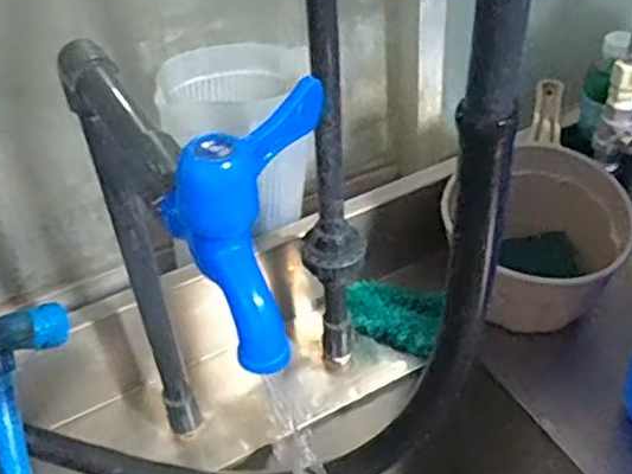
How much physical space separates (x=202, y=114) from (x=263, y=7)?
0.127 metres

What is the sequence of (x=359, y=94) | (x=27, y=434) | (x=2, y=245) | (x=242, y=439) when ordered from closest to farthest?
1. (x=27, y=434)
2. (x=242, y=439)
3. (x=2, y=245)
4. (x=359, y=94)

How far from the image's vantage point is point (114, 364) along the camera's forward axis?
641 mm

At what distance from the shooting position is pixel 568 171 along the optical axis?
0.702 metres

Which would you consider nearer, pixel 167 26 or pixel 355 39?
pixel 167 26

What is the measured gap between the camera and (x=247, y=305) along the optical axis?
0.271 m

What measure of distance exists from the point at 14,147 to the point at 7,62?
3.00 inches

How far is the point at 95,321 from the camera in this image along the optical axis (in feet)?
2.017

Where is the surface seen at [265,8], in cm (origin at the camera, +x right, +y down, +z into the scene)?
(-4.5, -20.4, 66.0)

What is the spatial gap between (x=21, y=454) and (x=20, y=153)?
0.262 m

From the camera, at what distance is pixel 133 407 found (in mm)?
661

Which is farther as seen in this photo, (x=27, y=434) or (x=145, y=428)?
(x=145, y=428)

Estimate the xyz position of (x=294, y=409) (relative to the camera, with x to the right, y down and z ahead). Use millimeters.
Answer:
(-19, 150, 645)

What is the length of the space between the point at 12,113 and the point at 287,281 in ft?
0.941

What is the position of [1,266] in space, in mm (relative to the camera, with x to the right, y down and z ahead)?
(-297, 27, 704)

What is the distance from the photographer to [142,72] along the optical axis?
0.661 meters

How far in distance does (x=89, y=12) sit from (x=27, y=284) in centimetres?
27.2

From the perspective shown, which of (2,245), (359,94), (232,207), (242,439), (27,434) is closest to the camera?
(232,207)

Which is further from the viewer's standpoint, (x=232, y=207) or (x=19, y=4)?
(x=19, y=4)

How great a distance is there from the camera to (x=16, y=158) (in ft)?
2.150

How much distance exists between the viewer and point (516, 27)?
0.269 metres

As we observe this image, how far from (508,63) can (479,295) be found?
13.0 centimetres

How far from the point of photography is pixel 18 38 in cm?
60.9
